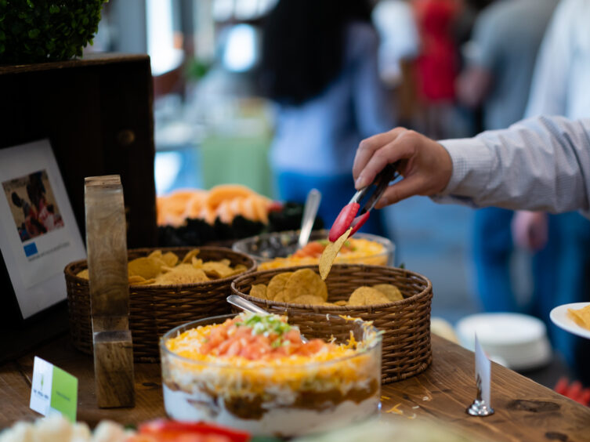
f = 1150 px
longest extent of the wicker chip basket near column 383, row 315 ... 0.24 meters
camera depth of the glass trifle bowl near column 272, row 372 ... 1.14 meters
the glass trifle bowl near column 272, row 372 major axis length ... 0.22 meters
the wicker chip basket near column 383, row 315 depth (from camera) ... 1.34 meters
